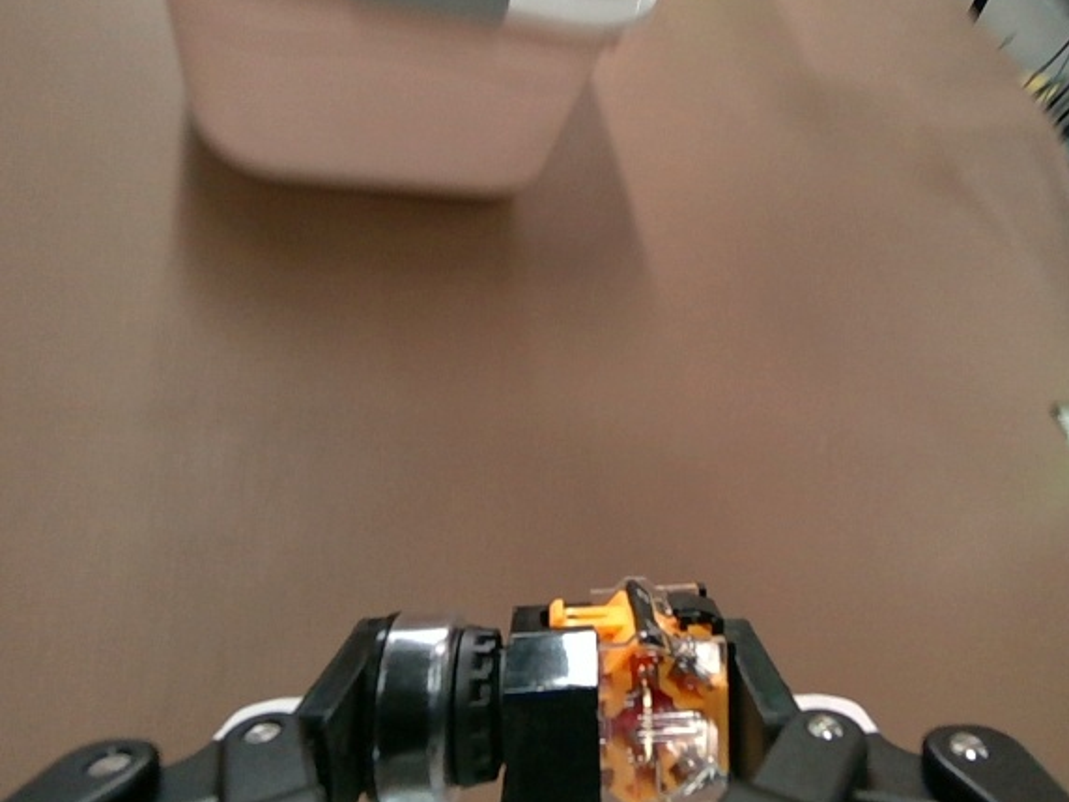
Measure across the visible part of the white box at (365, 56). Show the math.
Physical size ≈ 19.0 cm
Edges: (180, 56), (598, 56)
Apparent size = 598 − 180 = 418 px
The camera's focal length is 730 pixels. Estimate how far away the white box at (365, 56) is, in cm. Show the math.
Depth = focal length × physical size ÷ apparent size = 730 × 19.0 ÷ 418 = 33.2 cm
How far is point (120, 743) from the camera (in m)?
0.095
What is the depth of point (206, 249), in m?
0.355
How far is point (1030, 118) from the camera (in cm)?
77.8
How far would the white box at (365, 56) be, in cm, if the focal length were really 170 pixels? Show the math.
Depth = focal length × physical size ÷ apparent size = 170 × 19.0 ÷ 418 = 7.7 cm
